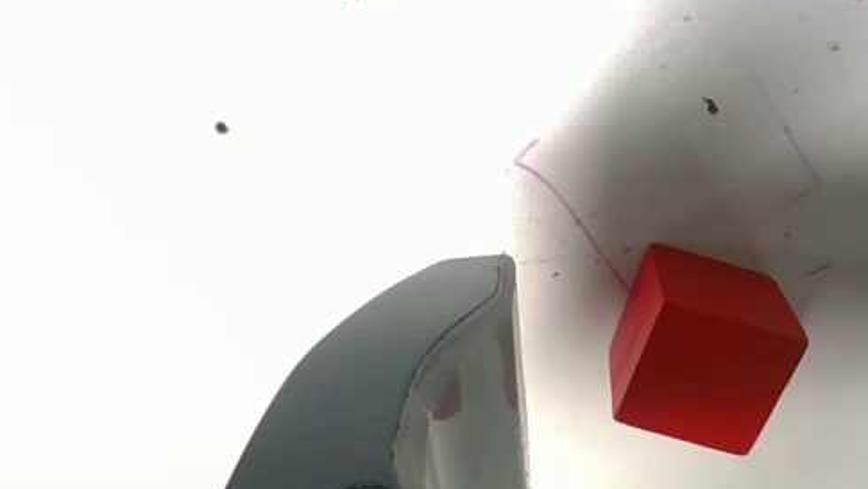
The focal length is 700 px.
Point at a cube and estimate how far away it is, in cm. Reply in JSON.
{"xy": [706, 348], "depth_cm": 18.2}
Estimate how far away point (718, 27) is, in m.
0.181
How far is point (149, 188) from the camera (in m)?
0.219
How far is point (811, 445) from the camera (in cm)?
24.0
